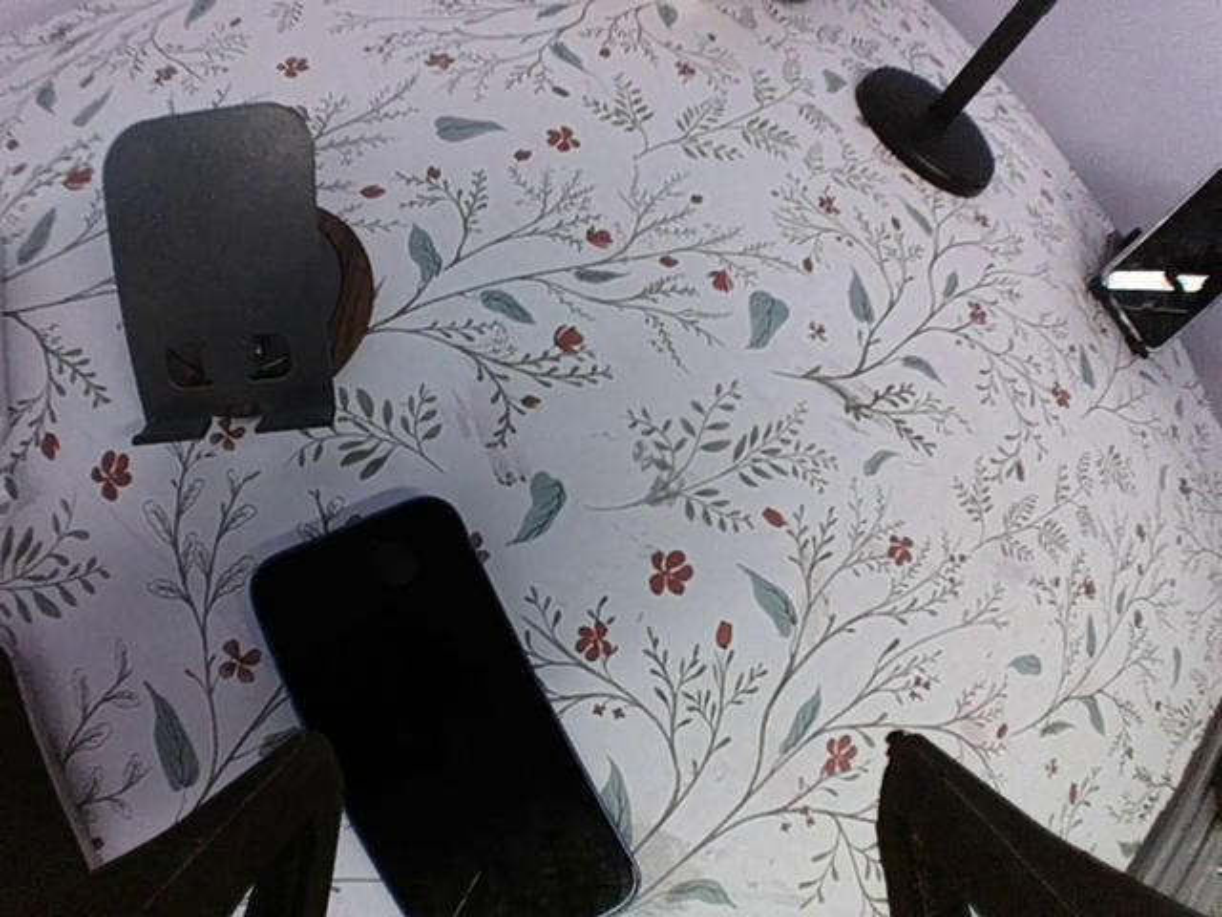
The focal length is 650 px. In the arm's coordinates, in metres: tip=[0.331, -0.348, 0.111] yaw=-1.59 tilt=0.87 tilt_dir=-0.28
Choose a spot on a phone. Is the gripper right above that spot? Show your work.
Phone: pixel (478, 812)
Where the gripper would land: (516, 741)
Gap right in the picture ≈ -0.011 m
Gap up in the picture ≈ -0.023 m
Picture right, in the arm's axes = (cos(yaw), sin(yaw)) = (cos(-1.59), sin(-1.59)) = (-0.019, -1.000)
Picture up, in the arm's axes = (-sin(yaw), cos(yaw)) = (1.000, -0.019)
Move = gap right · picture right + gap up · picture up = -0.011 · (-0.019, -1.000) + (-0.023) · (1.000, -0.019) = (-0.023, 0.011) m
New position = tip + move = (0.331, -0.348) + (-0.023, 0.011) = (0.308, -0.337) m
Distance to move = √((-0.023)² + 0.011²) = 0.025 m
Lined up (within 0.02 m)? 0.025 ≥ 0.02, so no
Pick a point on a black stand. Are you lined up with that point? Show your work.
Black stand: pixel (923, 123)
Where the gripper would land: (516, 741)
Gap right in the picture ≈ 0.244 m
Gap up in the picture ≈ 0.347 m
Picture right, in the arm's axes = (cos(yaw), sin(yaw)) = (cos(-1.59), sin(-1.59)) = (-0.019, -1.000)
Picture up, in the arm's axes = (-sin(yaw), cos(yaw)) = (1.000, -0.019)
Move = gap right · picture right + gap up · picture up = 0.244 · (-0.019, -1.000) + 0.347 · (1.000, -0.019) = (0.342, -0.251) m
New position = tip + move = (0.331, -0.348) + (0.342, -0.251) = (0.673, -0.599) m
Distance to move = √(0.342² + (-0.251)²) = 0.424 m
Lined up (within 0.02 m)? 0.424 ≥ 0.02, so no
